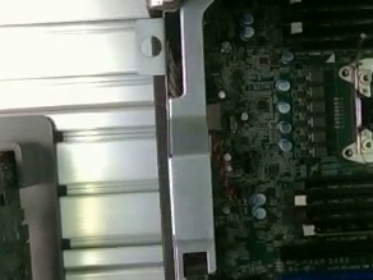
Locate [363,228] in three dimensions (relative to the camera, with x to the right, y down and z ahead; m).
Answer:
(0.123, 0.061, 0.344)

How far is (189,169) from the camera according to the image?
7.97 inches

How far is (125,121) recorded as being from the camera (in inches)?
14.68

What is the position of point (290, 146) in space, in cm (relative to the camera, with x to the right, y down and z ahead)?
(7.2, 0.4, 34.3)

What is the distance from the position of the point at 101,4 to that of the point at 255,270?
0.22 meters

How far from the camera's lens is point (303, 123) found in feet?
1.15

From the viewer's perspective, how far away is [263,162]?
35.2 cm

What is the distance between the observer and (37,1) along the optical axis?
14.67 inches

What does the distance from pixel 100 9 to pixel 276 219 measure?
0.20 m

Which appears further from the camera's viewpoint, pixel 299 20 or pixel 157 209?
pixel 157 209

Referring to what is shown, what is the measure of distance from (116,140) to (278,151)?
11.7cm

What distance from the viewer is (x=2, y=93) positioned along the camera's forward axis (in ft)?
1.23

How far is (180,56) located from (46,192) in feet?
0.65

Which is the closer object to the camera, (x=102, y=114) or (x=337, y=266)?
(x=337, y=266)

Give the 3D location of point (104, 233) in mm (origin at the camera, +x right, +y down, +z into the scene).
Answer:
(-61, 69, 376)

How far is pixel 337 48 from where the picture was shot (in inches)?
13.64

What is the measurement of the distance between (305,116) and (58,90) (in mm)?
180

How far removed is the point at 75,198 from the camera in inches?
14.79

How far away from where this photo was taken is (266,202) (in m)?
0.35

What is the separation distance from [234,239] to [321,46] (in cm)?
14.8
